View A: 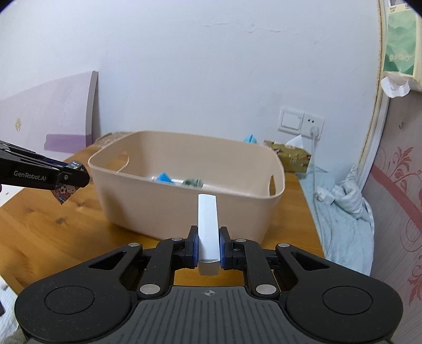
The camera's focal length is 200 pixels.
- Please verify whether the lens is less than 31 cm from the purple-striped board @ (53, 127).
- no
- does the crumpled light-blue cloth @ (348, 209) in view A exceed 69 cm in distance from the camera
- no
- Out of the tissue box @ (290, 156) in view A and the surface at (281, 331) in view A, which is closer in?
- the surface at (281, 331) in view A
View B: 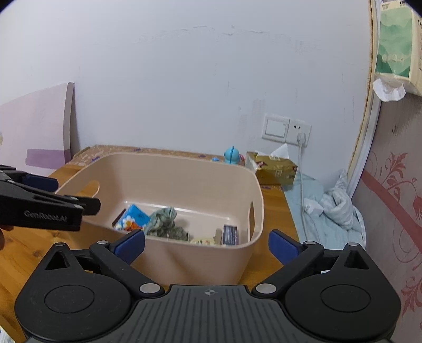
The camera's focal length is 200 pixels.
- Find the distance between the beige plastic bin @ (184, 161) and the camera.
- 36.5 cm
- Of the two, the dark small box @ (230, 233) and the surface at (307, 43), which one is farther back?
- the surface at (307, 43)
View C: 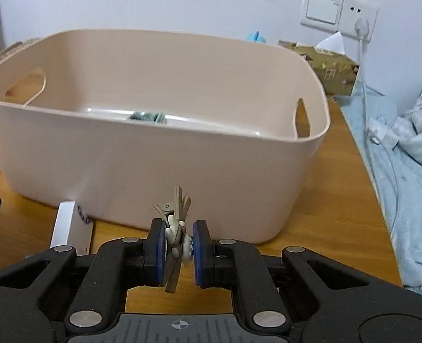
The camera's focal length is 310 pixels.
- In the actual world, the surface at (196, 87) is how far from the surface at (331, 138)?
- 20.2 cm
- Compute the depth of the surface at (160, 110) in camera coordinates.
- 39.3 cm
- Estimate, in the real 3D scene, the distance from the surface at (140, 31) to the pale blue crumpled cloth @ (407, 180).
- 49.2 cm
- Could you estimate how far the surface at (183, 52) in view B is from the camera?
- 54.2 cm
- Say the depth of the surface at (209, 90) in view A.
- 65.9 cm
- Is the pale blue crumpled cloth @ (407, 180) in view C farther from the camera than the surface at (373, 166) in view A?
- no
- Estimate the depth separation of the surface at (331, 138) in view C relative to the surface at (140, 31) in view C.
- 8.1 cm
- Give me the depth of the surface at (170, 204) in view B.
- 41.0 cm
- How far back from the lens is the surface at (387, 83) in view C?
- 66.1 cm
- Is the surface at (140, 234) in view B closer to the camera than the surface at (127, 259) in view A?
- no
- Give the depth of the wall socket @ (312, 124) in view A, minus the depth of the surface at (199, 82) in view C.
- 27.1 cm
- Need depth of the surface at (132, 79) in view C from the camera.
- 37.4 cm
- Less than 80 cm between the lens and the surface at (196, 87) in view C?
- yes
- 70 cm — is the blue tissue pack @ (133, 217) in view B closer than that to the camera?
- yes
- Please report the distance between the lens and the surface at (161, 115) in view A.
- 73.9 cm
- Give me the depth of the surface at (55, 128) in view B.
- 62.9 cm
